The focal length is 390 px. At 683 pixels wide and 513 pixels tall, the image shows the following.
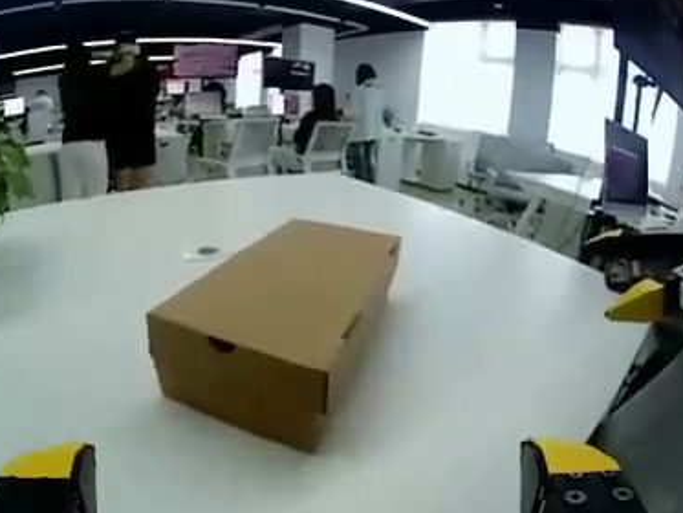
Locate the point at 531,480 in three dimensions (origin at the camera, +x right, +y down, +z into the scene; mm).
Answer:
(54, 61, 85)

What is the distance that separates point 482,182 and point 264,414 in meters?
4.474

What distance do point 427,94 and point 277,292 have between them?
604.2cm

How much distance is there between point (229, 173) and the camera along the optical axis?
9.072ft

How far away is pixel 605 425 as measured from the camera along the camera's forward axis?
30.8 centimetres

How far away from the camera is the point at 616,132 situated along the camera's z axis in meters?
0.840

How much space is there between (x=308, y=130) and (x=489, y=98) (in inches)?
122.73

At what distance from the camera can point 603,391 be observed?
36.2cm

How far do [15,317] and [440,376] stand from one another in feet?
1.779

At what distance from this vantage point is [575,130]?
13.365 ft

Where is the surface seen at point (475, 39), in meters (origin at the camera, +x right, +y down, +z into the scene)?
(2.018, -3.202, 4.840)

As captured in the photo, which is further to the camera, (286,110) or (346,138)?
(286,110)

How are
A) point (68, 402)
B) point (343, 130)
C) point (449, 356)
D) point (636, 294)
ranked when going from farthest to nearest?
point (343, 130) > point (449, 356) > point (68, 402) > point (636, 294)

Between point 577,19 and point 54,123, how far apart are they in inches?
282.86

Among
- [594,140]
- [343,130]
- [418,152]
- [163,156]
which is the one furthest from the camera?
[418,152]

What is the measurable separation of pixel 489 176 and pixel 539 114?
4.947 feet

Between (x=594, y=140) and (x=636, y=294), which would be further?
(x=594, y=140)

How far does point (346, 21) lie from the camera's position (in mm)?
5956

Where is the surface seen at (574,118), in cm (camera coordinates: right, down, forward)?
(297.9, -177.7, 406.6)

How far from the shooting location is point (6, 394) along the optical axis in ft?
0.850

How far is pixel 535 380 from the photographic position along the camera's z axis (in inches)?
15.08

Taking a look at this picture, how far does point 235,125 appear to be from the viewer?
101.87 inches

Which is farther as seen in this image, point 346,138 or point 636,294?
point 346,138
